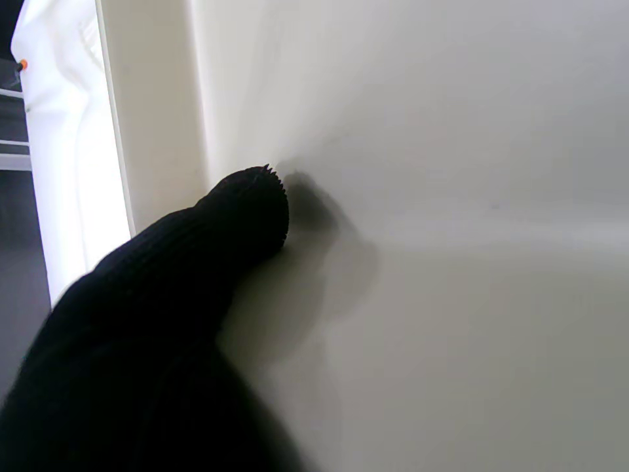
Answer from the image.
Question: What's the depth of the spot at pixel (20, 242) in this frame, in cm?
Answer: About 221.9 cm

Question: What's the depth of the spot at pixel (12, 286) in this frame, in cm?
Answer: About 207.2 cm

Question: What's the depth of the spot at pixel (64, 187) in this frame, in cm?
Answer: About 62.2 cm

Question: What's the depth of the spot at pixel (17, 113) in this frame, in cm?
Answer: About 211.7 cm

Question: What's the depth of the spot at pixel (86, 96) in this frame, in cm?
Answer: About 62.3 cm

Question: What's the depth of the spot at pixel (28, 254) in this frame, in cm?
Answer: About 222.6 cm

